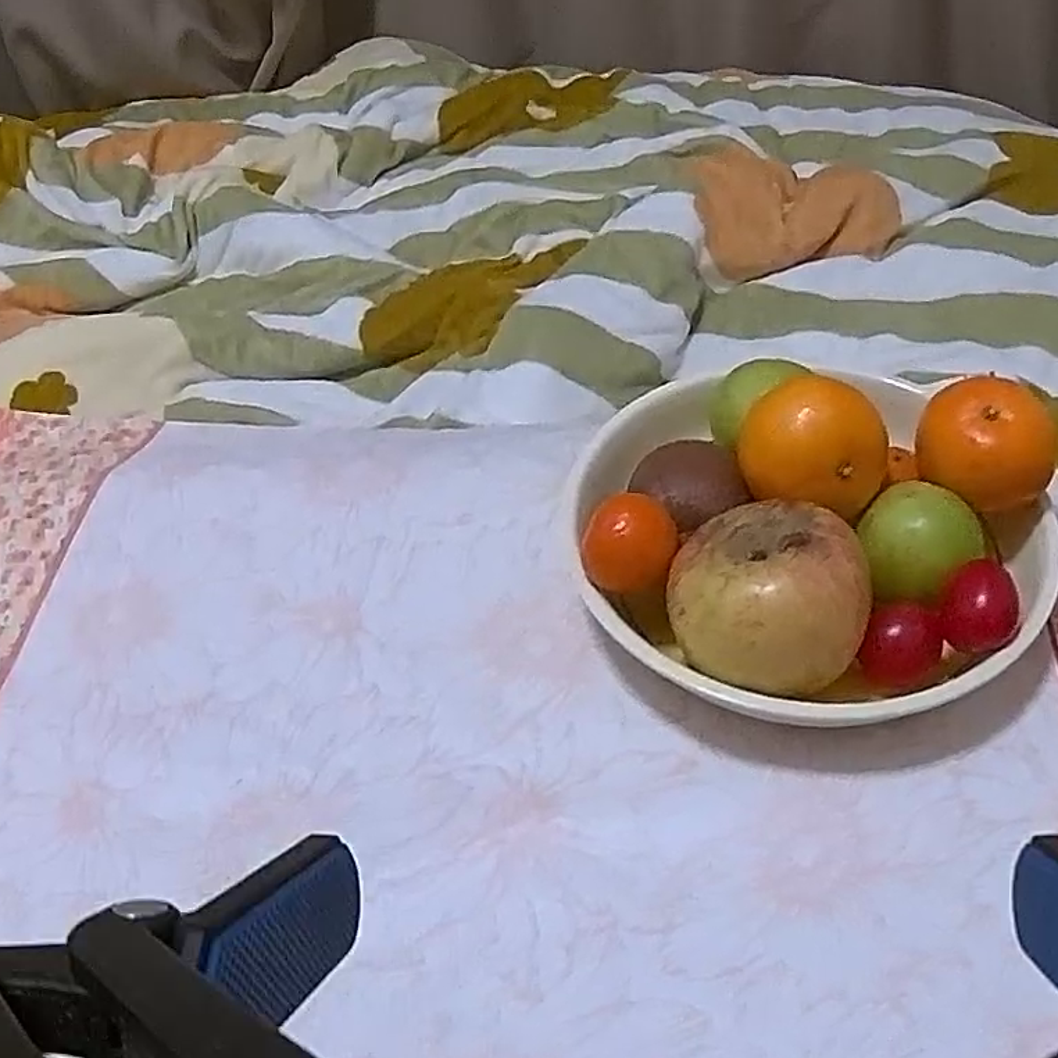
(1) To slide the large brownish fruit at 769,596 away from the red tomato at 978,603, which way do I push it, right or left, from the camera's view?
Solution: left
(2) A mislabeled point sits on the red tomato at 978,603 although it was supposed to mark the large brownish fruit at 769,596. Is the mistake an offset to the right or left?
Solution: right
